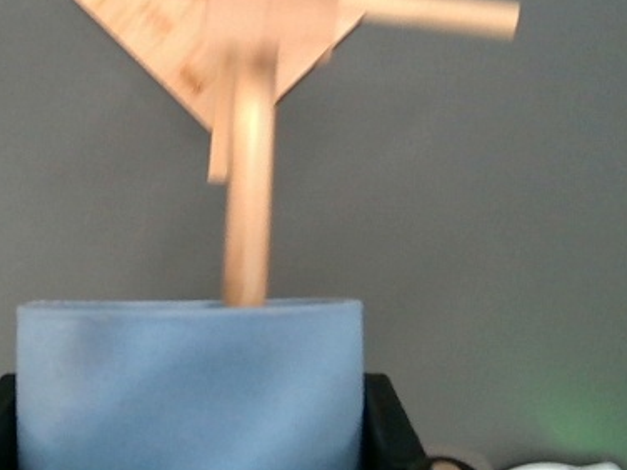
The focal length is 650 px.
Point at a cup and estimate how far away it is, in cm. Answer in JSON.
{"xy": [187, 434], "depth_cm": 11.4}
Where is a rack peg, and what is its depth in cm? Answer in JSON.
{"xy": [249, 194], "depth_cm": 13.5}
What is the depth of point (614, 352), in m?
0.53
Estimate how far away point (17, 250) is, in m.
0.49
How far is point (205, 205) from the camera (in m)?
0.49
